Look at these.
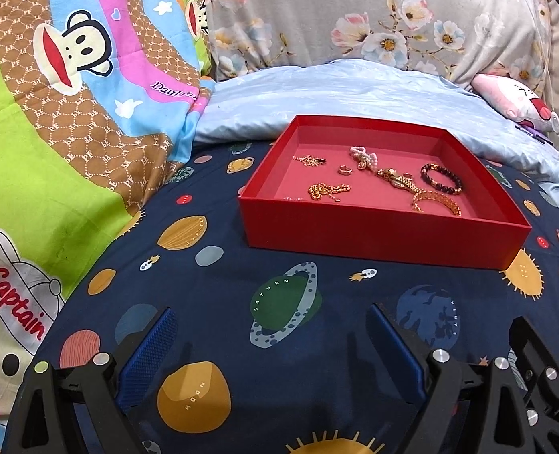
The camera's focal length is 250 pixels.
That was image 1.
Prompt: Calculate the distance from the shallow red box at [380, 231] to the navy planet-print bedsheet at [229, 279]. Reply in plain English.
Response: Straight-line distance, the shallow red box at [380, 231] to the navy planet-print bedsheet at [229, 279]: 4.5 in.

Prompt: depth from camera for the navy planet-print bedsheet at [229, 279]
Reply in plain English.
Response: From the lens, the navy planet-print bedsheet at [229, 279] is about 7.0 in away.

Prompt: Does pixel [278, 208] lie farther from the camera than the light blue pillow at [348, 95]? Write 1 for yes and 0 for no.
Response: 0

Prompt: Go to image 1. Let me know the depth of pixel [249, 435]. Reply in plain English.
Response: The distance between the lens and pixel [249, 435] is 3.7 in.

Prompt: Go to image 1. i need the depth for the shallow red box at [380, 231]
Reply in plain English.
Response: The estimated depth of the shallow red box at [380, 231] from the camera is 6.3 in.

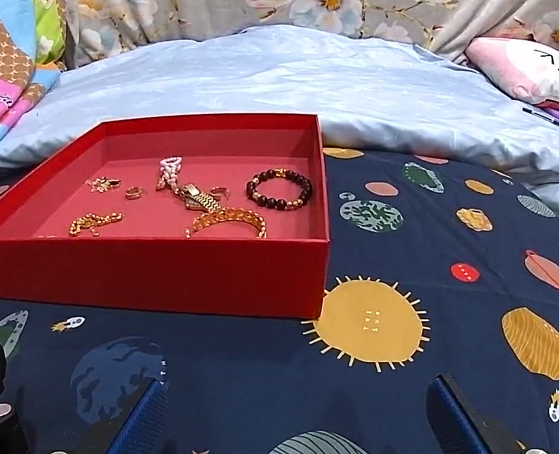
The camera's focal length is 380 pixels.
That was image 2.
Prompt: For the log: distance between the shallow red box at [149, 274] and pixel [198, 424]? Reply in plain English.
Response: A string stretched from the shallow red box at [149, 274] to pixel [198, 424] would measure 3.1 in.

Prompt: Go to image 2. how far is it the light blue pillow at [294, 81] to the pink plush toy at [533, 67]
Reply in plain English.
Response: The estimated distance from the pink plush toy at [533, 67] to the light blue pillow at [294, 81] is 27.5 in.

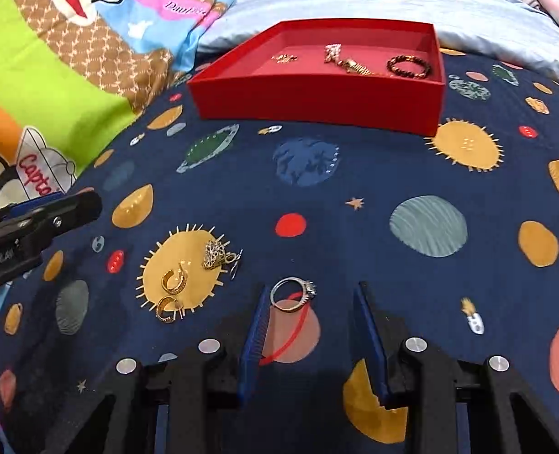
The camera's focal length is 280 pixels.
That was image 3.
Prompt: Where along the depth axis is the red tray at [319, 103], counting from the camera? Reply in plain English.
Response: The z-distance from the camera to the red tray at [319, 103] is 8.6 in.

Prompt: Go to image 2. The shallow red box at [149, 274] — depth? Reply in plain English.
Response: In camera coordinates, the shallow red box at [149, 274] has a depth of 7.3 in.

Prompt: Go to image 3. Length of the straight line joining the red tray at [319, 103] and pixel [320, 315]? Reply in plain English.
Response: The red tray at [319, 103] and pixel [320, 315] are 6.6 in apart.

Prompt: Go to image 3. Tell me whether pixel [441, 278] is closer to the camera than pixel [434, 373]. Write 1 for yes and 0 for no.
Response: 0

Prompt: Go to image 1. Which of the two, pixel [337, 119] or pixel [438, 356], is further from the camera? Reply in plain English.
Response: Looking at pixel [337, 119] and pixel [438, 356], the one further back is pixel [337, 119].

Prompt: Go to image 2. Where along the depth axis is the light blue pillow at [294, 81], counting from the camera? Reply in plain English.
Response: Seen from the camera, the light blue pillow at [294, 81] lies at a depth of 23.7 in.

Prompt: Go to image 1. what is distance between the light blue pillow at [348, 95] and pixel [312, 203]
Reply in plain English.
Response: The estimated distance from pixel [312, 203] to the light blue pillow at [348, 95] is 19.2 in.

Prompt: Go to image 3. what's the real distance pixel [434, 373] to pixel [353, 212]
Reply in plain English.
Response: The actual distance between pixel [434, 373] and pixel [353, 212] is close to 4.9 in.

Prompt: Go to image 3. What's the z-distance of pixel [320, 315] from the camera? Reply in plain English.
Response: The distance between the lens and pixel [320, 315] is 5.5 in.

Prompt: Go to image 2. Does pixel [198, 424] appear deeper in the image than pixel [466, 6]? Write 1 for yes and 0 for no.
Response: 0

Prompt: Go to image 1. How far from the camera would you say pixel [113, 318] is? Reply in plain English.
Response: From the look of it, pixel [113, 318] is 6.0 in from the camera.

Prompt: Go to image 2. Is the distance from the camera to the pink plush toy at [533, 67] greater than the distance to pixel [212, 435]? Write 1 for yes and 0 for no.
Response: 1

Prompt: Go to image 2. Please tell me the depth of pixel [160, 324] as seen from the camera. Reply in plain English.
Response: The estimated depth of pixel [160, 324] from the camera is 7.5 in.

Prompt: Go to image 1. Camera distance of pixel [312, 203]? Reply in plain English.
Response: From where the picture was taken, pixel [312, 203] is about 6.3 in away.

